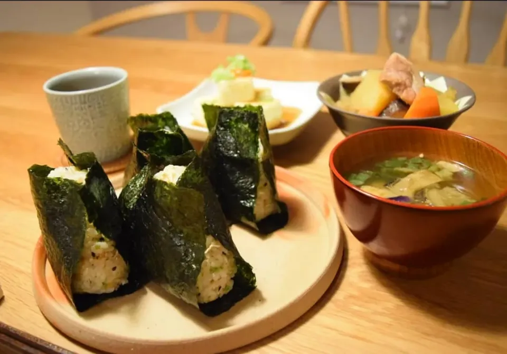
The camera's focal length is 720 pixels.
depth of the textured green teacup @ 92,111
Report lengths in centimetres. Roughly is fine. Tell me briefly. The textured green teacup @ 92,111 sits 63 centimetres from the camera.
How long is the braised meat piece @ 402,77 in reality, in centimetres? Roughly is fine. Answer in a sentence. A ruler laid along the braised meat piece @ 402,77 would read about 4 centimetres.
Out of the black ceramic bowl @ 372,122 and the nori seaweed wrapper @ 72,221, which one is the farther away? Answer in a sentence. Out of the black ceramic bowl @ 372,122 and the nori seaweed wrapper @ 72,221, the one further from the camera is the black ceramic bowl.
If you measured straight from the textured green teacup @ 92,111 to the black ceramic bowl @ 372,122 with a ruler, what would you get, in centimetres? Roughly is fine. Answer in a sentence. The distance of the textured green teacup @ 92,111 from the black ceramic bowl @ 372,122 is about 24 centimetres.
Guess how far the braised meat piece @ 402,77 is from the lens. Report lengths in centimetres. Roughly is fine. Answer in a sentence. From the viewpoint of this photo, the braised meat piece @ 402,77 is 60 centimetres away.
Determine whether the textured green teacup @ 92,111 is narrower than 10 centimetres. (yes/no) yes
